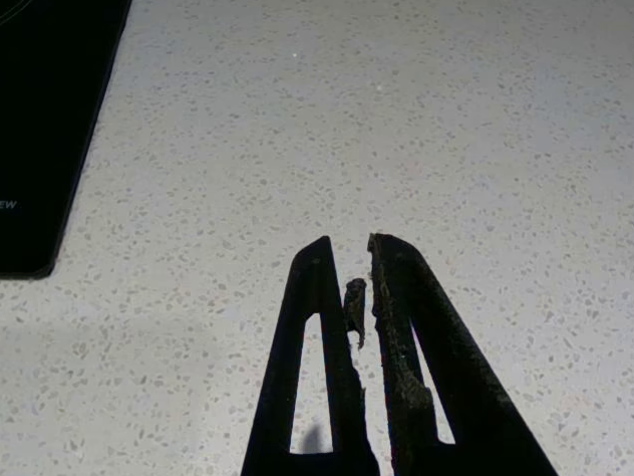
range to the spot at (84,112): 37.1 cm
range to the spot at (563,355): 27.9 cm
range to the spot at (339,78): 38.7 cm
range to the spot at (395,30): 41.4 cm
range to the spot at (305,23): 42.0 cm
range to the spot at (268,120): 36.8 cm
